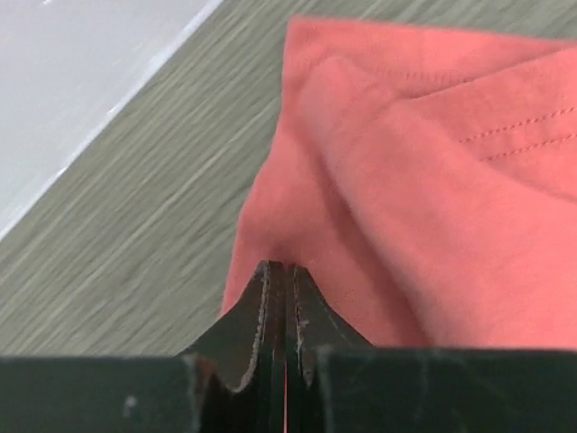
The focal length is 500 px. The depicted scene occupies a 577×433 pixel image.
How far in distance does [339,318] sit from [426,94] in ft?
0.248

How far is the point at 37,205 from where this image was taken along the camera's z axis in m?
0.199

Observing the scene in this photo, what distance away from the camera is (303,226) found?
15.1cm

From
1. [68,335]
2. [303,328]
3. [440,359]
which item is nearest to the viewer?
[440,359]

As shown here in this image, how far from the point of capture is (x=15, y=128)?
0.167m

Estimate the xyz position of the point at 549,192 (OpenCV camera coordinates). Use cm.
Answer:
(6.7, -0.6, 12.6)

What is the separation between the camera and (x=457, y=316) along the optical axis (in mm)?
121

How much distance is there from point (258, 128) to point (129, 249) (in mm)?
65

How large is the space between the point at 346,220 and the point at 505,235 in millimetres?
44

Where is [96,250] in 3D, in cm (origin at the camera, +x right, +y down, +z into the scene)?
(-7.2, 1.3, 18.7)

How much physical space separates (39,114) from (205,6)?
0.223 ft

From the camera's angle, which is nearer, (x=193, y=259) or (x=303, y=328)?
(x=303, y=328)

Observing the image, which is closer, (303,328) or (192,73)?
(303,328)

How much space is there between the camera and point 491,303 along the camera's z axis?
0.392 ft

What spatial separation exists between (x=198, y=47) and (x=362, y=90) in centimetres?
7.0

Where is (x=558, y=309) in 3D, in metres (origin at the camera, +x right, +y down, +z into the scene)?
(0.066, 0.023, 0.119)

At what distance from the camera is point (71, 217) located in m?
0.192

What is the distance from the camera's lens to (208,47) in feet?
0.575

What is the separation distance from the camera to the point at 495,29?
0.140 metres

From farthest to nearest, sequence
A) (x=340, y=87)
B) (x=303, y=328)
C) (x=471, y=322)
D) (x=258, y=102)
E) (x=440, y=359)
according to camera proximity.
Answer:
(x=258, y=102)
(x=340, y=87)
(x=471, y=322)
(x=303, y=328)
(x=440, y=359)

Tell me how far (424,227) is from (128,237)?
109 millimetres

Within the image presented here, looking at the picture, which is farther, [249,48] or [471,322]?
[249,48]

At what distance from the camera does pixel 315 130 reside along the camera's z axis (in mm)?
146
